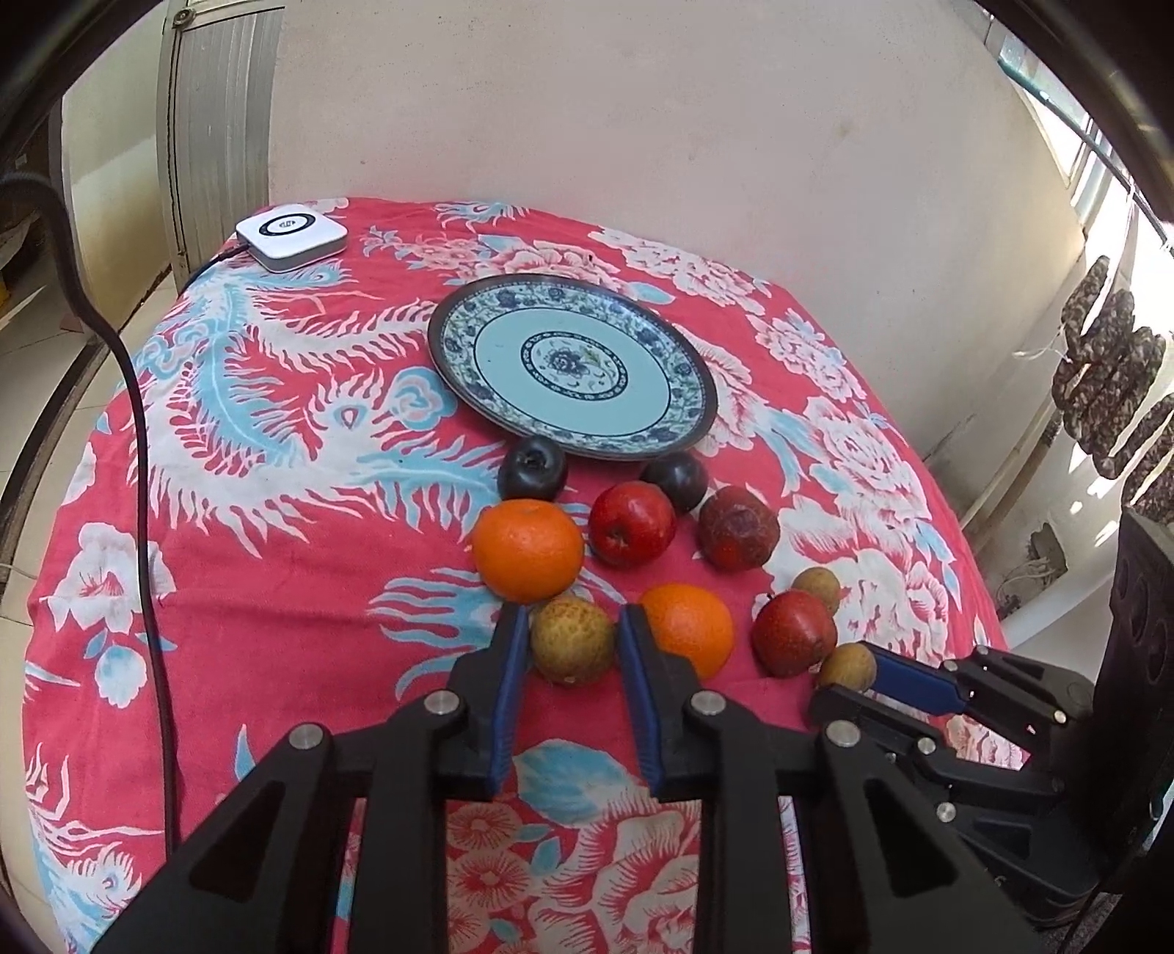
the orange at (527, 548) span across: 3.3 cm
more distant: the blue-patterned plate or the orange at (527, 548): the blue-patterned plate
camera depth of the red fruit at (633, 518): 14.5 cm
